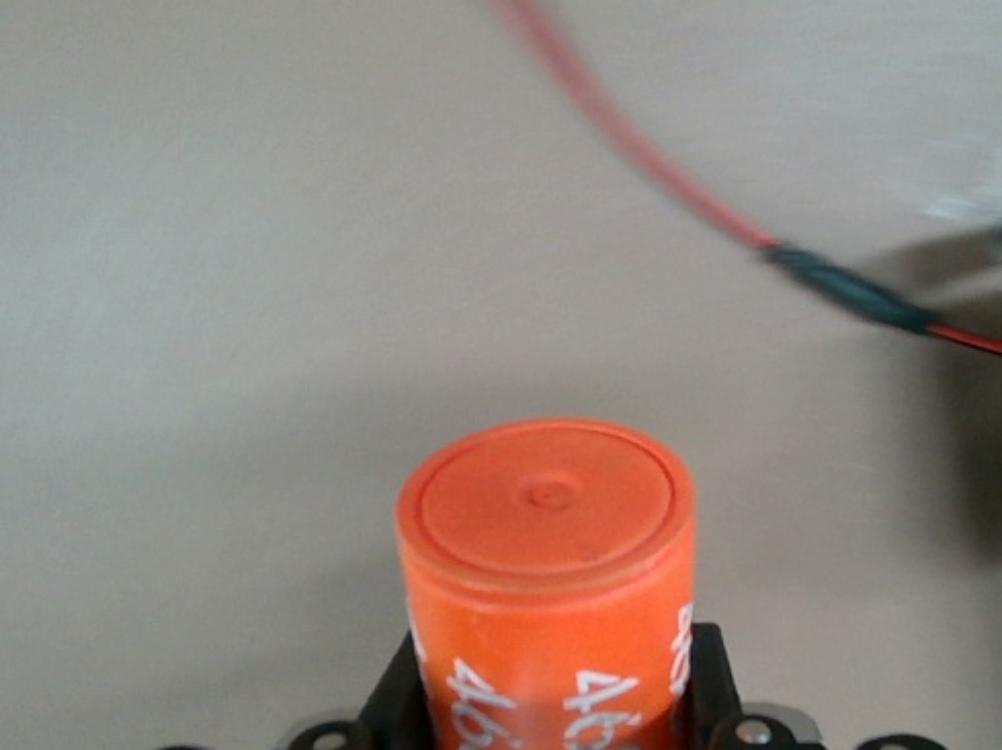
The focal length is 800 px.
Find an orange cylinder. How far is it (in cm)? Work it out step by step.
Location: (548, 531)
Edge pixels: (414, 635), (689, 635)
Apparent size = 689 - 414 = 275 px
True size ~ 4.3 cm
Distance = focal length * true size / apparent size = 800 * 4.3 / 275 = 12.5 cm
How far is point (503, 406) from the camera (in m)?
0.274
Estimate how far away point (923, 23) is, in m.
0.248
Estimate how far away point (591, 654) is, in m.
0.113
